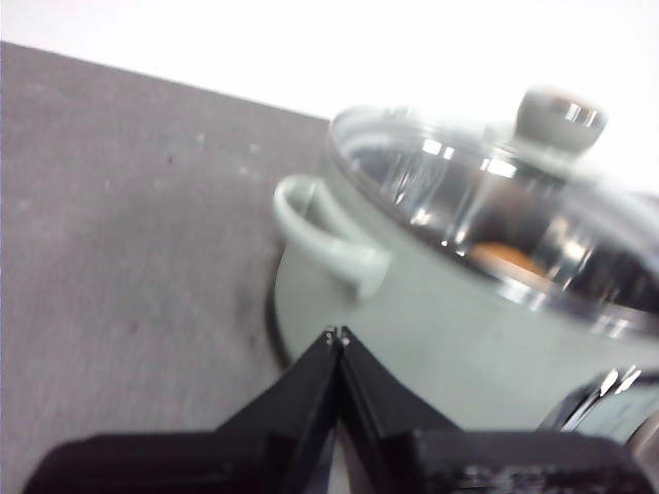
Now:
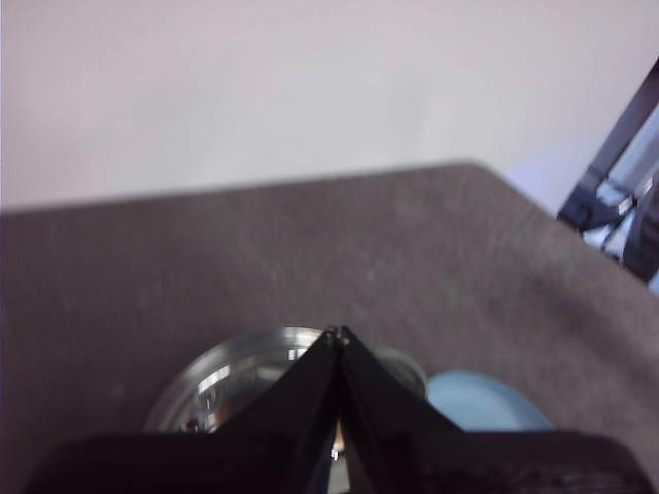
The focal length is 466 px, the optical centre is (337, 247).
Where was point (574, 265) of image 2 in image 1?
out of view
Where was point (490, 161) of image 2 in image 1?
out of view
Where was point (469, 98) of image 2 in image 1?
out of view
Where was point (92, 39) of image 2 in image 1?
out of view
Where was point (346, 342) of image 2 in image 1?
on the gripper
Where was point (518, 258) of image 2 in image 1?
out of view
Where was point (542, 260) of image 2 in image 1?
out of view
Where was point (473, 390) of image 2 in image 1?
out of view
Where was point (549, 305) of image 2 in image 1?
out of view
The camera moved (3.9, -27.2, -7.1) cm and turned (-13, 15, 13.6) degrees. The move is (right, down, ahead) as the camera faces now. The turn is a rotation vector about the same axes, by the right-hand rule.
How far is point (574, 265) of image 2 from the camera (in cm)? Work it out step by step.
Match in image 1: out of view, so can't triangulate
Estimated depth ~ 91.6 cm
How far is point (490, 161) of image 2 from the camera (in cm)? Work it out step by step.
Match in image 1: out of view, so can't triangulate
Estimated depth ~ 123.7 cm
